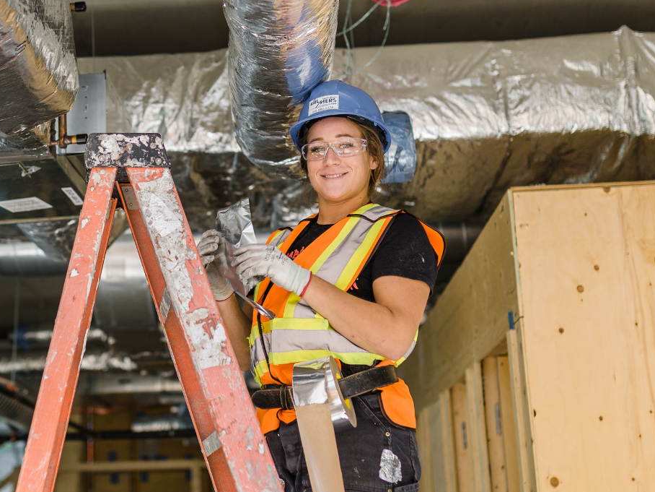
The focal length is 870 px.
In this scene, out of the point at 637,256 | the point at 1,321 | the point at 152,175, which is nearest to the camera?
the point at 152,175

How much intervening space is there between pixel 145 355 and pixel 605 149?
4.98 metres

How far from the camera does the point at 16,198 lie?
2.98 meters

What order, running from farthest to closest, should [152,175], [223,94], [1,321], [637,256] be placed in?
[1,321] > [223,94] > [637,256] > [152,175]

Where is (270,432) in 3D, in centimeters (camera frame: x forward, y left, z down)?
(178, 12, 38)

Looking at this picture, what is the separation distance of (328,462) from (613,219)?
5.07 feet

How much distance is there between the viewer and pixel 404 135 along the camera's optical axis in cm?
301

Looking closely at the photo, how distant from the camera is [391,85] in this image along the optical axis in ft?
11.2

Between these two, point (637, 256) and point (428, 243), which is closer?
point (428, 243)

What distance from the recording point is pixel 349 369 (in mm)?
1773

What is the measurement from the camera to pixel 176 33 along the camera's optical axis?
3989 mm

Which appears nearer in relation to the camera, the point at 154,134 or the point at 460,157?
the point at 154,134

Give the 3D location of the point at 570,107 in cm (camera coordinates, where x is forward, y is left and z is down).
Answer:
(344, -92, -53)

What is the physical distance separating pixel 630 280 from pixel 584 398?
0.39 m

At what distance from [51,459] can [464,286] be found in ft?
8.46

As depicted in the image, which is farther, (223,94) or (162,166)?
(223,94)

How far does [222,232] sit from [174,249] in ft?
0.90

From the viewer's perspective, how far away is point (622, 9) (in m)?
3.95

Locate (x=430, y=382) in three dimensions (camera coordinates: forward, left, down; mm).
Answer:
(4714, -539, 724)

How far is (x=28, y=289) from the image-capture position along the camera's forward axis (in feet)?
23.4

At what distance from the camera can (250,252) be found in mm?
1723

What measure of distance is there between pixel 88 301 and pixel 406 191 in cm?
247

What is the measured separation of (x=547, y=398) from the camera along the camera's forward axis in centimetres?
264
